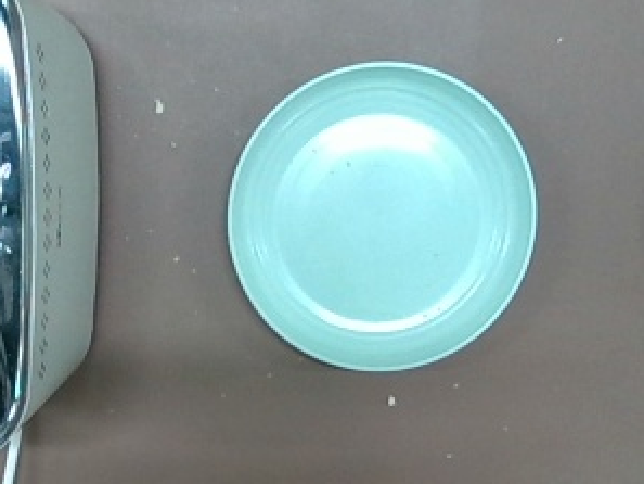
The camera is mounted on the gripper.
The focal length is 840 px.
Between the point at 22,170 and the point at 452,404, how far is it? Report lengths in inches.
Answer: approximately 13 in
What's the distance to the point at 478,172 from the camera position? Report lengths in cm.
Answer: approximately 56 cm
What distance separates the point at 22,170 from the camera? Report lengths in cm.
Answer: approximately 38 cm
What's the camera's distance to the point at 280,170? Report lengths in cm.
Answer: approximately 56 cm
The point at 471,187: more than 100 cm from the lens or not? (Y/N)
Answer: N
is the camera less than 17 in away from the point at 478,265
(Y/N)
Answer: N
